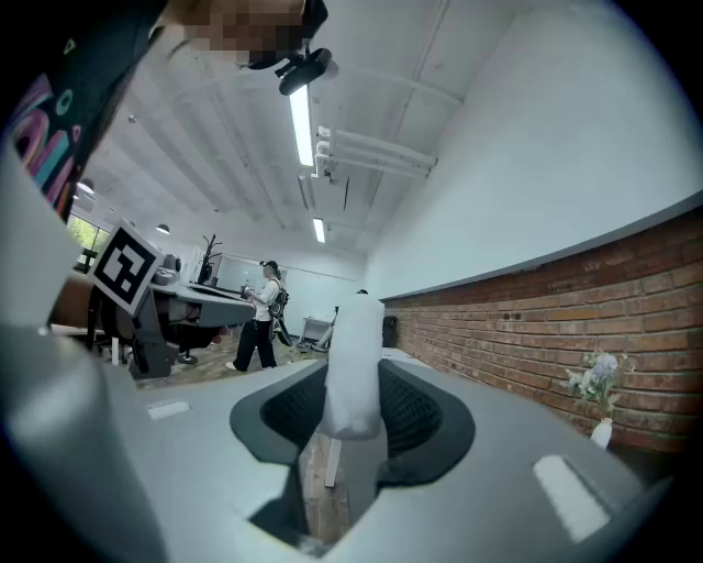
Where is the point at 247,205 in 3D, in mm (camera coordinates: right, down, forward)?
(-2784, -1915, 3688)

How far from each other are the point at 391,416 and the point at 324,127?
6.823 feet

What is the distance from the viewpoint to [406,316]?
1931 millimetres

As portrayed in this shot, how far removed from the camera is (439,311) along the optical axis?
130.6 centimetres

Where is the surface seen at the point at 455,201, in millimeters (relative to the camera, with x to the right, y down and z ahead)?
(780, -593, 1101)

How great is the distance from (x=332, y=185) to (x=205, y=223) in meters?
4.37

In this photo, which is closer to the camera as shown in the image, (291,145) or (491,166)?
(491,166)

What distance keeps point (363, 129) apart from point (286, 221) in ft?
11.96

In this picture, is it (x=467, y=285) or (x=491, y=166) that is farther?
(x=467, y=285)

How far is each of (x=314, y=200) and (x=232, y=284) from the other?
353.3cm

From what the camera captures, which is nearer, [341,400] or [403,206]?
[341,400]

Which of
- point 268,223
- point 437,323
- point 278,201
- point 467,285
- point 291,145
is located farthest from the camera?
point 268,223

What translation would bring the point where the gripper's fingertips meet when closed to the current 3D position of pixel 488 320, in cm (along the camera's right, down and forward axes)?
(78.5, 19.2, 68.9)

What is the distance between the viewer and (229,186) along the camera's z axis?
289.5 cm

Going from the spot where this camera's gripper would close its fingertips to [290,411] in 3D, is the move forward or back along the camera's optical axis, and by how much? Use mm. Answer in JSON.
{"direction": "back", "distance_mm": 44}

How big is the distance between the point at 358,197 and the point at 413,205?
124.2 cm

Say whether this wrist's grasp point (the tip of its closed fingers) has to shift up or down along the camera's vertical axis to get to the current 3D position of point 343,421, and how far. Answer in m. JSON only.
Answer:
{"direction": "down", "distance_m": 0.032}

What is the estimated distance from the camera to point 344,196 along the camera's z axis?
2.42 metres

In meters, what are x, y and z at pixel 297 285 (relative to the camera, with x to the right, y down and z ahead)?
(-1.709, 0.207, 4.794)

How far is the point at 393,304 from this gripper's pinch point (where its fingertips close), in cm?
245.7

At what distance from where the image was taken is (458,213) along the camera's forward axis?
3.438 ft

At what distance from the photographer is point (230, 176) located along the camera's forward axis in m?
2.73

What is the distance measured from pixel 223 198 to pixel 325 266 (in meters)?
3.48

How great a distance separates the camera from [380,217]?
330.6 cm

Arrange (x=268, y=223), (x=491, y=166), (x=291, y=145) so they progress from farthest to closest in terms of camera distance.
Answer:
(x=268, y=223), (x=291, y=145), (x=491, y=166)

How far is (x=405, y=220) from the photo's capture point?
2218 millimetres

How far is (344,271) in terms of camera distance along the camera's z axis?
504.1 cm
